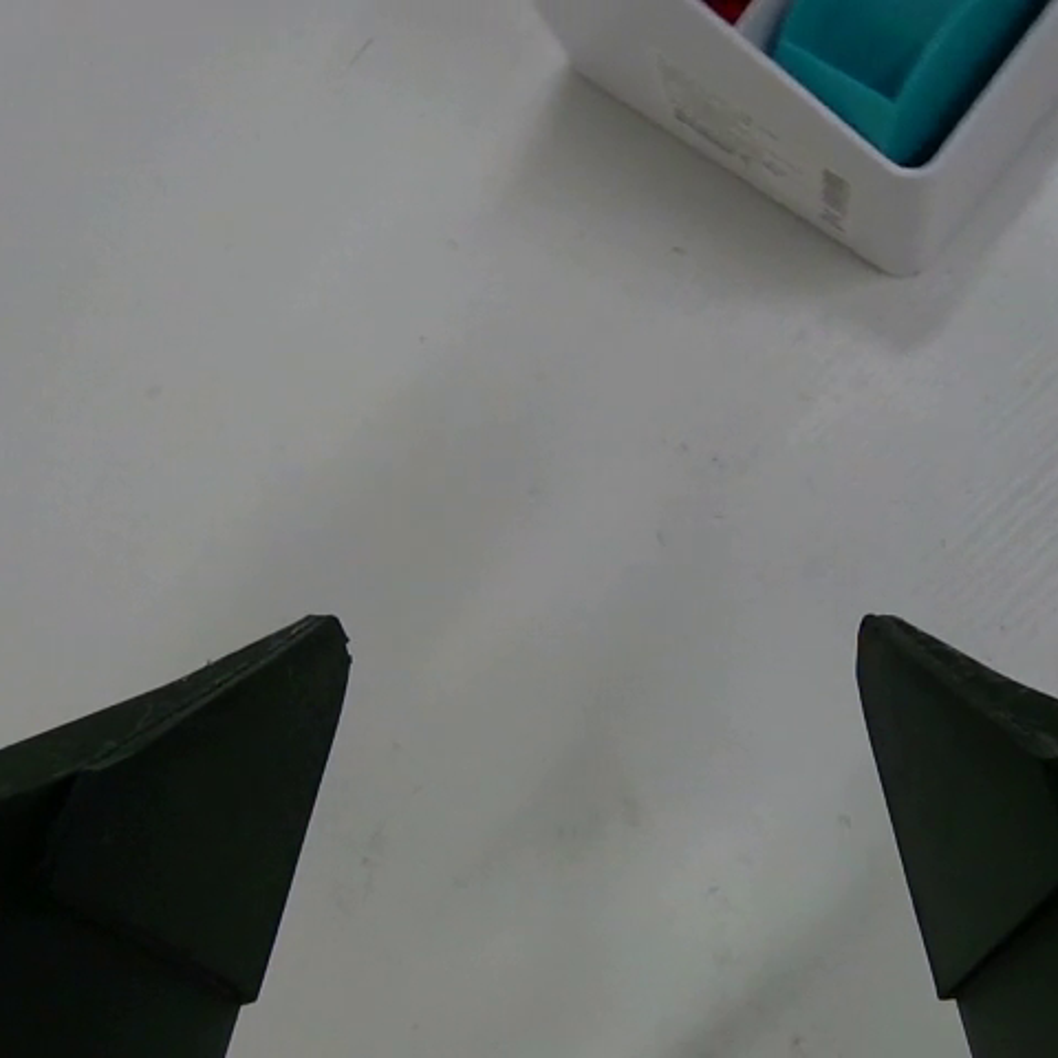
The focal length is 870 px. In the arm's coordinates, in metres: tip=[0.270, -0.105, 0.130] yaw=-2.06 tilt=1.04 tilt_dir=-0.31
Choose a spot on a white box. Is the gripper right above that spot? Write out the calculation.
White box: pixel (668, 56)
Going straight down, the gripper lands at: (727, 639)
Error right in the image ≈ 0.003 m
Error up in the image ≈ 0.144 m
Image right, in the arm's axes = (cos(yaw), sin(yaw)) = (cos(-2.06), sin(-2.06)) = (-0.470, -0.883)
Image up, in the arm's axes = (-sin(yaw), cos(yaw)) = (0.883, -0.470)
Move = error right × image right + error up × image up = 0.003 × (-0.470, -0.883) + 0.144 × (0.883, -0.470) = (0.126, -0.070) m
New position = tip + move = (0.270, -0.105) + (0.126, -0.070) = (0.396, -0.175) m
Length of the move = √(0.126² + (-0.070)²) = 0.144 m
Lined up (within 0.02 m)? 0.144 ≥ 0.02, so no
